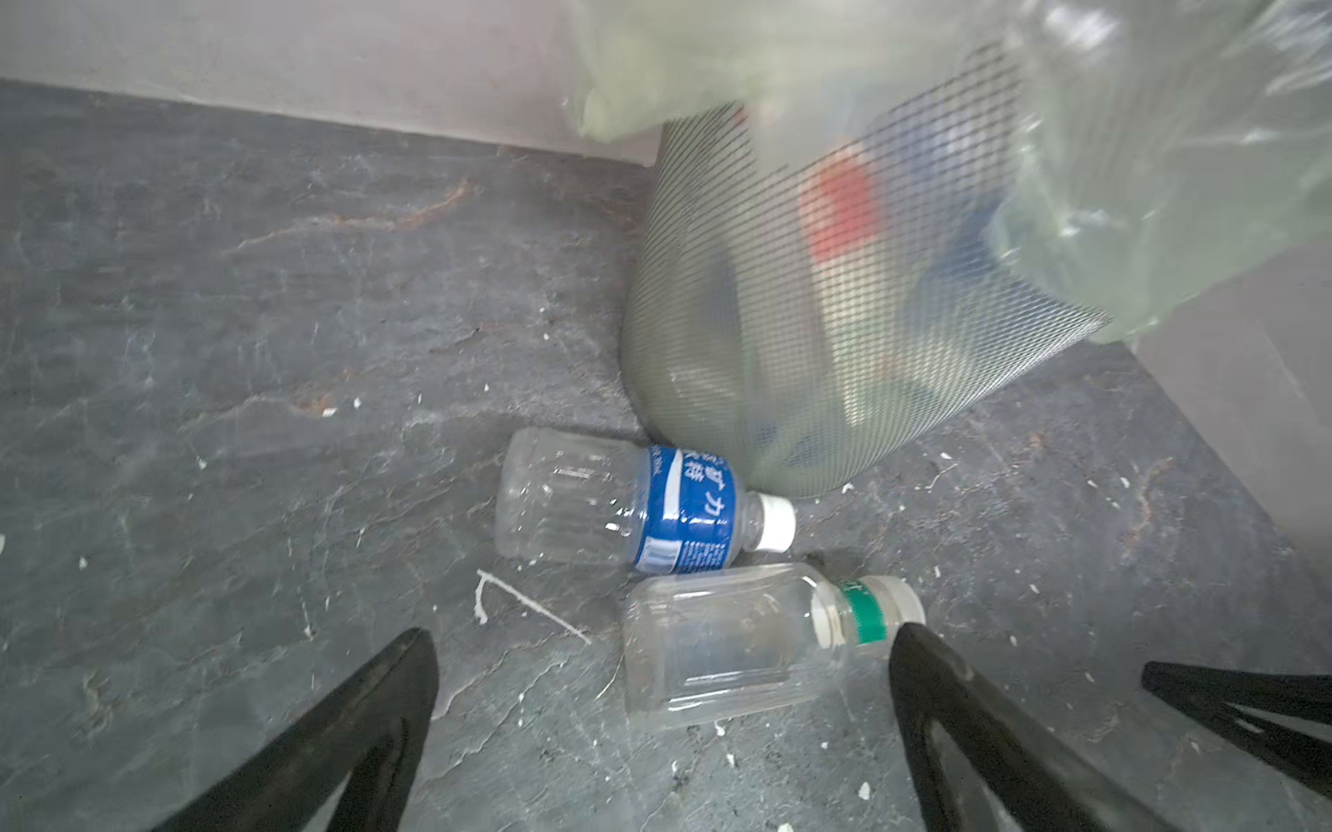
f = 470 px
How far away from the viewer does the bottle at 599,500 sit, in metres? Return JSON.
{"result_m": 0.228}
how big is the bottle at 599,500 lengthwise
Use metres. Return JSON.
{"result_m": 0.161}
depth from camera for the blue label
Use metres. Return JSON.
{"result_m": 0.236}
